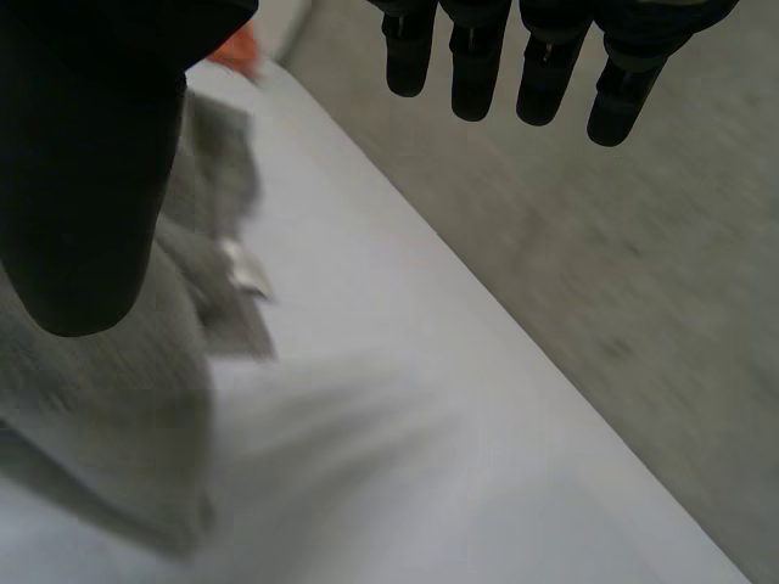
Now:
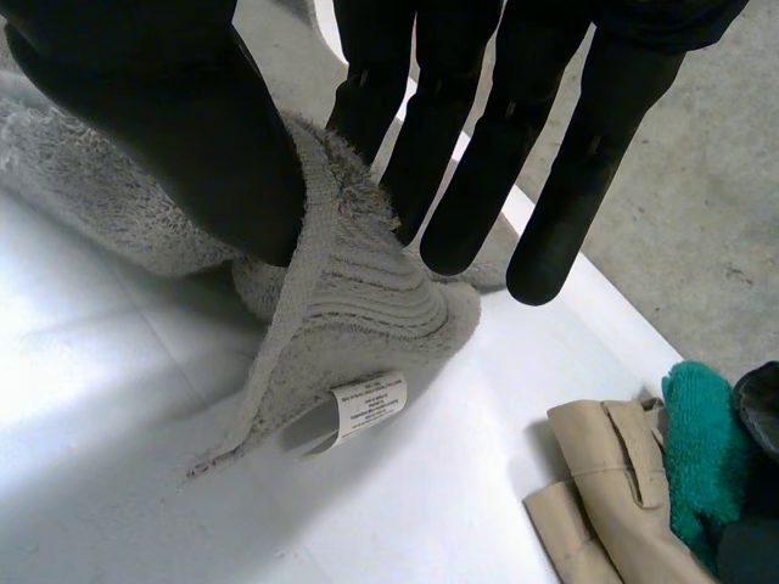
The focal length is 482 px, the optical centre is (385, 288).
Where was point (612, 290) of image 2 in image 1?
[655, 483]
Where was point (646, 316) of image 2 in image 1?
[697, 519]
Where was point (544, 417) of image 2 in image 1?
out of view
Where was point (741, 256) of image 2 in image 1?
out of view
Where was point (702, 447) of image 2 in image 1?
out of view
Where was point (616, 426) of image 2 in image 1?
out of view
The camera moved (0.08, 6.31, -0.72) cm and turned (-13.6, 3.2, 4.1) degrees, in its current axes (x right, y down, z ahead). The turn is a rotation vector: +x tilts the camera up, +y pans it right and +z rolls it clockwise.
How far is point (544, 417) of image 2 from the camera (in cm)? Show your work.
Same point in image 1: out of view, so can't triangulate
Estimated depth ≈ 31.3 cm
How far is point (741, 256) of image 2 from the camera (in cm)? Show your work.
Same point in image 1: out of view, so can't triangulate
Estimated depth ≈ 52.7 cm
